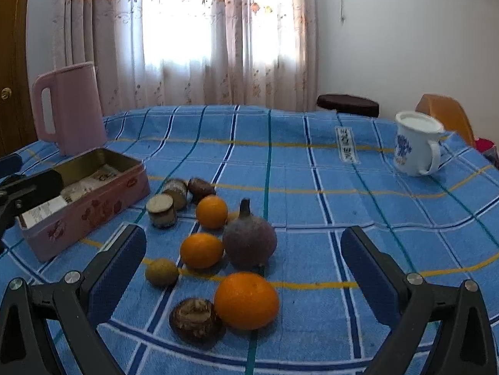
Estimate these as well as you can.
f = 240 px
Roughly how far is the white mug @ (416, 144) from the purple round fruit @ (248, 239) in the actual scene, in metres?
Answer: 0.333 m
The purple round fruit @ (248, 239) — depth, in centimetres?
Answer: Close to 19.0 cm.
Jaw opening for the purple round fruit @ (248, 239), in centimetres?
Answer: That'd be about 4.9 cm.
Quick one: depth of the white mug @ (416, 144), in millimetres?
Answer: The white mug @ (416, 144) sits about 322 mm away.
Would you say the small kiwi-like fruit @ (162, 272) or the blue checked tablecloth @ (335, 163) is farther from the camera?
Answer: The blue checked tablecloth is further away.
